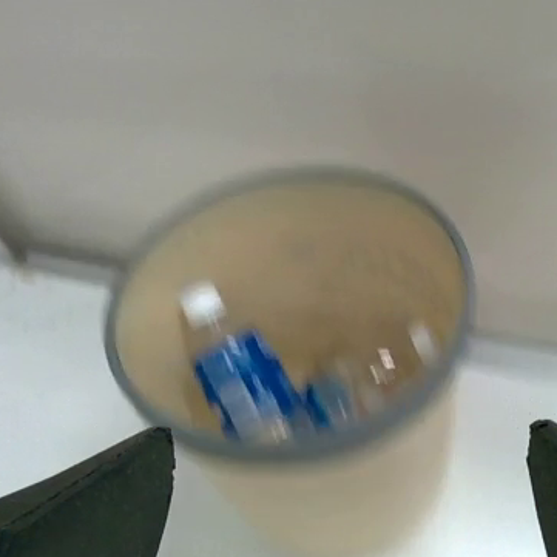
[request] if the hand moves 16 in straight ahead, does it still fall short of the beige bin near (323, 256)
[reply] no
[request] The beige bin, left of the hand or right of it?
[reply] left
